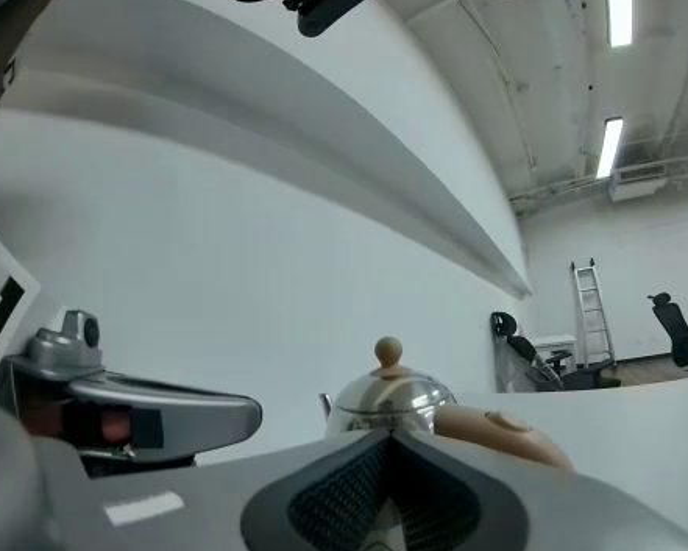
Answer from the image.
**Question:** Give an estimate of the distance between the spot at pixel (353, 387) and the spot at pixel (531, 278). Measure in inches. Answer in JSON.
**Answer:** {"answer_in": 185.2}

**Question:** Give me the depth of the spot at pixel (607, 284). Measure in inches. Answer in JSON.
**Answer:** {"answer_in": 93.1}

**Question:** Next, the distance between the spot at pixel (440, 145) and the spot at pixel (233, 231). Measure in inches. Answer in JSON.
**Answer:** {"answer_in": 33.7}

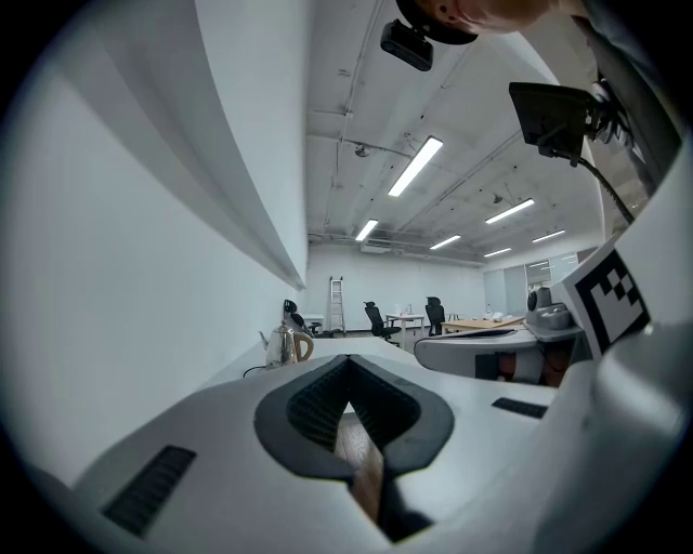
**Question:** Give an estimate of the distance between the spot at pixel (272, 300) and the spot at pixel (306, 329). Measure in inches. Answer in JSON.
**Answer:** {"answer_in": 29.8}

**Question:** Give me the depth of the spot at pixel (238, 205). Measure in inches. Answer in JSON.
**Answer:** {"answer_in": 24.6}

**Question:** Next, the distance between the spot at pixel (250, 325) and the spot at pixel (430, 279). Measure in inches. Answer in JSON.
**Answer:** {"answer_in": 245.7}

